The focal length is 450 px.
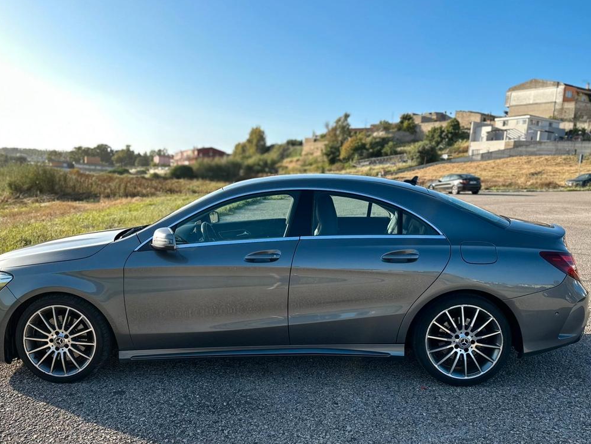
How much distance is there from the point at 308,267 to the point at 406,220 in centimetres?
87

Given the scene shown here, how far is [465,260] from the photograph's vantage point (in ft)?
11.3

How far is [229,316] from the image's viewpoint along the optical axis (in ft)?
11.1

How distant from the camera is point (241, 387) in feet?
11.2

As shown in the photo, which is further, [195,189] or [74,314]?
[195,189]

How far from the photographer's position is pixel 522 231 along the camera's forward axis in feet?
12.1

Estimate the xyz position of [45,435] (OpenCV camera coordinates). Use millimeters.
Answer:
(-1591, 1359, 2750)

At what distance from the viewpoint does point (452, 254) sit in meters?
3.45

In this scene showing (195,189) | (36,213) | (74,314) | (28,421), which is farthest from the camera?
(195,189)

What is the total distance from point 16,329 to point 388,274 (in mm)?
2902

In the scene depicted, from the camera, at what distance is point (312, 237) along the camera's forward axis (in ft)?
11.4

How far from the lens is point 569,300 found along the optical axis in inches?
139

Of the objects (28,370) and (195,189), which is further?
(195,189)

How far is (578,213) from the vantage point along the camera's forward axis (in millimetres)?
17214

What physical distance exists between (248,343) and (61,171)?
115 feet

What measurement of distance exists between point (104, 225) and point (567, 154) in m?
65.2

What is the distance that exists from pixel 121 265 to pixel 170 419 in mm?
1172

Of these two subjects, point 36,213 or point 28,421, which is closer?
point 28,421

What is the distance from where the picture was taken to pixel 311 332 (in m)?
3.44

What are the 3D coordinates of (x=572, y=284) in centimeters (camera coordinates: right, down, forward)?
(210, 48, 356)

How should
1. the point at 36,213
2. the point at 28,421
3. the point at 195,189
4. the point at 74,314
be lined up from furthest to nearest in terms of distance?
the point at 195,189 → the point at 36,213 → the point at 74,314 → the point at 28,421

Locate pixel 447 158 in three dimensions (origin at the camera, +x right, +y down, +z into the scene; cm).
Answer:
(2312, -965, 7153)

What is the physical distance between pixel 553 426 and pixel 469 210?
1.63 metres
